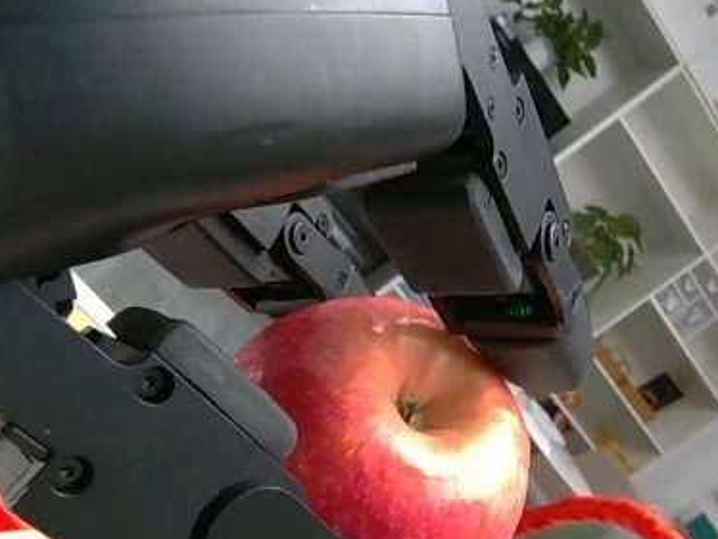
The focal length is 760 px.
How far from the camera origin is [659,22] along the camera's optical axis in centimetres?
322.4

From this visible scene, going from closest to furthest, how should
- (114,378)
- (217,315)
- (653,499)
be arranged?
(114,378)
(217,315)
(653,499)

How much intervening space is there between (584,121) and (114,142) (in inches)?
145.39

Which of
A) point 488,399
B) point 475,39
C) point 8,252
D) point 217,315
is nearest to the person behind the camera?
point 8,252

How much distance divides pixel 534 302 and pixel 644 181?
12.488ft

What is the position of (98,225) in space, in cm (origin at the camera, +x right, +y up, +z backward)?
(-2.2, 0.4, -6.9)

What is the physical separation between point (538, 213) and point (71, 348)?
82 mm

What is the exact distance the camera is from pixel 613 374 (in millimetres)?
3802

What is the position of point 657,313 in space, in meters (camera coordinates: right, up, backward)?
(1.505, -0.218, -3.686)

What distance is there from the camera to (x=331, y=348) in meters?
0.15

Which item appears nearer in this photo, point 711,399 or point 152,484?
point 152,484

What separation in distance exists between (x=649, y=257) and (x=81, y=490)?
13.096ft

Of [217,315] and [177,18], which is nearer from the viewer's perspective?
[177,18]

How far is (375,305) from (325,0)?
0.09 m

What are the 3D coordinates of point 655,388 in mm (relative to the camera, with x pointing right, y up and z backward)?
(1625, -649, -3973)

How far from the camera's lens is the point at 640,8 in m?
3.28

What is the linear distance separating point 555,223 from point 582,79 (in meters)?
3.72

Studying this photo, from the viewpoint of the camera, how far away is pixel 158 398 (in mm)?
94

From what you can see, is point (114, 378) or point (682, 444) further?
point (682, 444)

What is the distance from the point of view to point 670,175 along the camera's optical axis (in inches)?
143.61

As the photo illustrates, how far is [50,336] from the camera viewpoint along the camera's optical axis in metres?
0.09

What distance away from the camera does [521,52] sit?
3.51 m

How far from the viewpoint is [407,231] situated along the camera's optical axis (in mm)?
134
